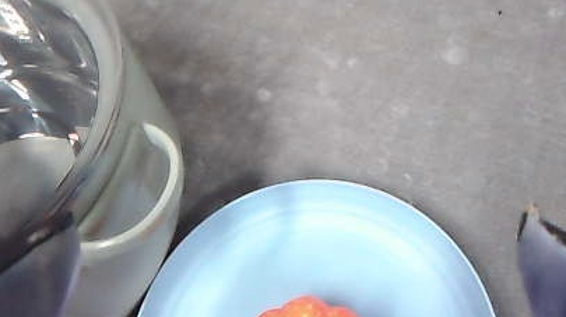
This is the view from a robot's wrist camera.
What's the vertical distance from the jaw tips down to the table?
Around 25.0 cm.
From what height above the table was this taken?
Around 37.4 cm.
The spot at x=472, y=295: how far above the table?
Around 1.9 cm.
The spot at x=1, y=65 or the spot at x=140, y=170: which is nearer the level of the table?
The spot at x=1, y=65.
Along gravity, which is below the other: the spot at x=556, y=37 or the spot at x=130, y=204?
The spot at x=556, y=37.
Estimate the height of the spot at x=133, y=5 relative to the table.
Around 0.0 cm.
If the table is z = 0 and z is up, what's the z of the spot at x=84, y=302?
Around 7.6 cm.
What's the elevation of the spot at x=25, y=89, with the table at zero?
Around 5.4 cm.
